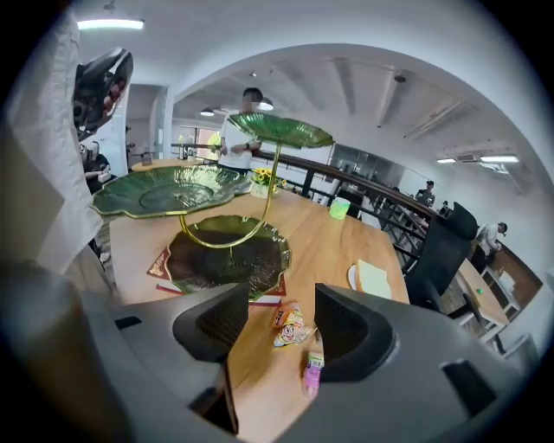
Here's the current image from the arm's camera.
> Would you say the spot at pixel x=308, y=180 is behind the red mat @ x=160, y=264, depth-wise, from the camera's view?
Yes.
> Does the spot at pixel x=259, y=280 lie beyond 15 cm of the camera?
Yes.
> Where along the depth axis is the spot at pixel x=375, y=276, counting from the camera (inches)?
12.4
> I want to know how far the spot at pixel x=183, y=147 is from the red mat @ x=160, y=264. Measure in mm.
2117
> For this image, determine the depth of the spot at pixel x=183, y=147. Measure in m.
1.527
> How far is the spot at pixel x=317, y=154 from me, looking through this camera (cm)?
604.8
